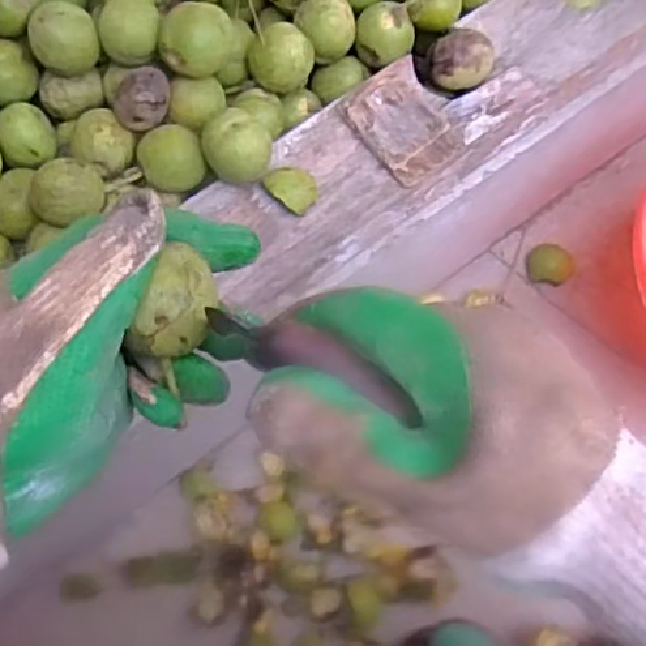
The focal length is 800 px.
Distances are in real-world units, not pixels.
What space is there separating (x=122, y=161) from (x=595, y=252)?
0.489 meters

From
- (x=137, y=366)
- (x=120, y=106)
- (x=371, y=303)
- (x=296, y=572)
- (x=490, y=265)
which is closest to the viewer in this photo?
(x=371, y=303)

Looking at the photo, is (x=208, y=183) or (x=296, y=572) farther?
(x=296, y=572)

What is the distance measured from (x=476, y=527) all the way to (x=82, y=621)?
0.505 meters

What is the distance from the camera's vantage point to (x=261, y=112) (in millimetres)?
547

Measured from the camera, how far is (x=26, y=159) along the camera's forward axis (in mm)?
531

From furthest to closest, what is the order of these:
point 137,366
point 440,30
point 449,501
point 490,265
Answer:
point 490,265 > point 440,30 > point 137,366 > point 449,501

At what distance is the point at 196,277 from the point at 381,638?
477mm

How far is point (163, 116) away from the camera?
54.4cm

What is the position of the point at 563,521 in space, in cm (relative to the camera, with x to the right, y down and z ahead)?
(7.1, 5.9, 24.0)

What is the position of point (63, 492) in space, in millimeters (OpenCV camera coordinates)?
(-96, 63, 293)

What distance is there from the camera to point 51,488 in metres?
0.286

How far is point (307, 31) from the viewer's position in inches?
22.32

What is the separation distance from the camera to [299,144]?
56.4cm

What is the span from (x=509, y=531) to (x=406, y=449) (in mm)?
39

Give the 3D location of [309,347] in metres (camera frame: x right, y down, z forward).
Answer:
(-0.005, 0.008, 0.272)

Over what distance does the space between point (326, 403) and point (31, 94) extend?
0.406 m

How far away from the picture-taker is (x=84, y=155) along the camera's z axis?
53.3 cm

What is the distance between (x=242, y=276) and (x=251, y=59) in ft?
0.501

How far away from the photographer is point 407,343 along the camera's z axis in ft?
0.845

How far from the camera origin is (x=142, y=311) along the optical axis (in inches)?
11.42

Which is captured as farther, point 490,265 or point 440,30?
point 490,265

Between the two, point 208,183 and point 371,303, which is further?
point 208,183
